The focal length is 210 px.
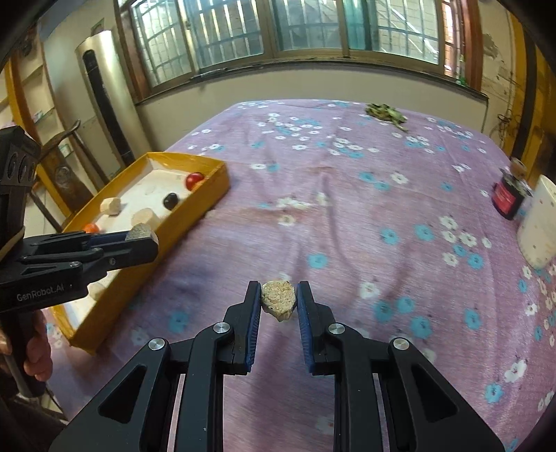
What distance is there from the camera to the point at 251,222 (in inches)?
9.78

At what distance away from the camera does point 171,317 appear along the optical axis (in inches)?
7.05

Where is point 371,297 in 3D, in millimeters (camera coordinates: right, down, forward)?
(84, 57, 167)

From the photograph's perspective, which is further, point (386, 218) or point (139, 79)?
point (139, 79)

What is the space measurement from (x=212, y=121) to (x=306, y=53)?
96.8cm

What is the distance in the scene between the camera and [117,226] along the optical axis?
28.5cm

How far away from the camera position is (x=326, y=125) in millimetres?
429

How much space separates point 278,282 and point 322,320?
0.042 metres

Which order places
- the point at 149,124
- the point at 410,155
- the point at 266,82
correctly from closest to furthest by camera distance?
1. the point at 410,155
2. the point at 266,82
3. the point at 149,124

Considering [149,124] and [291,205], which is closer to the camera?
[291,205]

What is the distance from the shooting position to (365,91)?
0.948m

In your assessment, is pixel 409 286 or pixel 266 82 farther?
pixel 266 82

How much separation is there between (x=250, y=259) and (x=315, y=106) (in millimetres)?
513

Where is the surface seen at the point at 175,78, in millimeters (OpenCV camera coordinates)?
(-855, -1298, 1317)

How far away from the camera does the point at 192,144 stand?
0.460 metres

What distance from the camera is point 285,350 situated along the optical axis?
0.491ft

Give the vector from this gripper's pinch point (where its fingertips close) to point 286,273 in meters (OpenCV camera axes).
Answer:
(0.009, 0.002, 0.068)

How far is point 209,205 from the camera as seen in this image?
10.89 inches

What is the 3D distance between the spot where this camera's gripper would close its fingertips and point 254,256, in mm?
91

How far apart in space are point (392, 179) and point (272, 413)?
0.309 m

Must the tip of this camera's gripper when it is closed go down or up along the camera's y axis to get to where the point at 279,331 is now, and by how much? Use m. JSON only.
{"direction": "down", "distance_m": 0.044}

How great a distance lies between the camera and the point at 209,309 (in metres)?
0.183

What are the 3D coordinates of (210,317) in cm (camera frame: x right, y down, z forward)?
(-6.0, 7.8, 17.7)

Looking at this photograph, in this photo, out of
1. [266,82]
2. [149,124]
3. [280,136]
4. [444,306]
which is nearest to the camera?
[444,306]

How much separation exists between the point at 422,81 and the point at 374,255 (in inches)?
48.83

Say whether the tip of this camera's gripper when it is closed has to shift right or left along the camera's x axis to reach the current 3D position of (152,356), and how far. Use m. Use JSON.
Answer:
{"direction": "left", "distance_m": 0.045}

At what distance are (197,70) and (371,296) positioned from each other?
1824mm
